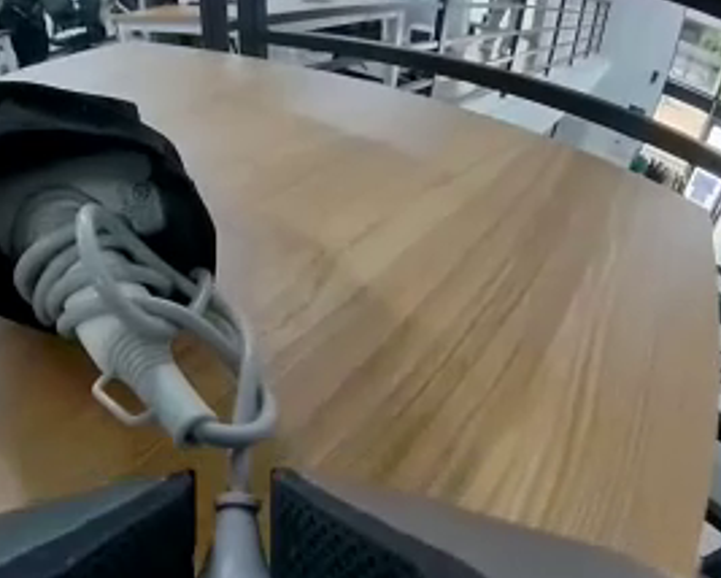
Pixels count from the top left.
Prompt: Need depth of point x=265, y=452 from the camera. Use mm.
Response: Looks like 154 mm.

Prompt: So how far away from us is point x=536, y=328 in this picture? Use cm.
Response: 23.3 cm.

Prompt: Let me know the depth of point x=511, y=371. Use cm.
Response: Somewhere near 20.7 cm.

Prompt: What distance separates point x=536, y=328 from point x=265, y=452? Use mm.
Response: Looks like 161 mm.

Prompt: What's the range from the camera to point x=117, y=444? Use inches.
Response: 5.5 in or so.

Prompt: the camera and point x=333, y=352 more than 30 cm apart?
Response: no

